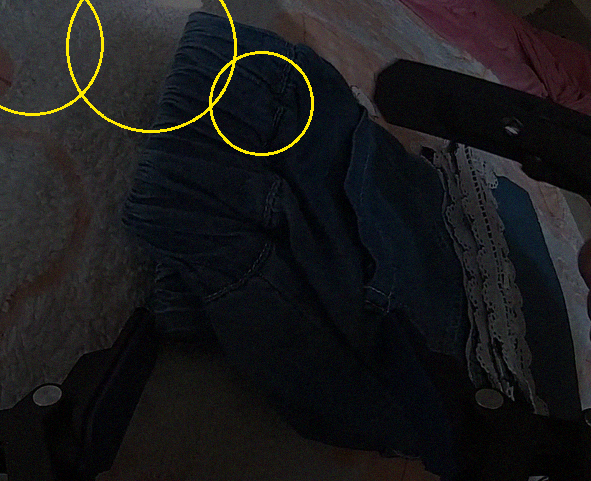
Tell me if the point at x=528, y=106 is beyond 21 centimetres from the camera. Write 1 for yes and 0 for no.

0

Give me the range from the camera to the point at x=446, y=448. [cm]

6.9 centimetres.

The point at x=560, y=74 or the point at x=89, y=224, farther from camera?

The point at x=560, y=74.

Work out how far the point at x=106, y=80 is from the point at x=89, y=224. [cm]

6.8 centimetres.

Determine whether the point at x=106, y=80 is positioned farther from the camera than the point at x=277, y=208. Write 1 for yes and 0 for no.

1

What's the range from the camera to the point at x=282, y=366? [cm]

10.6 centimetres.

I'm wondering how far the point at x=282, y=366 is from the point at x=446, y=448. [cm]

5.1 centimetres.

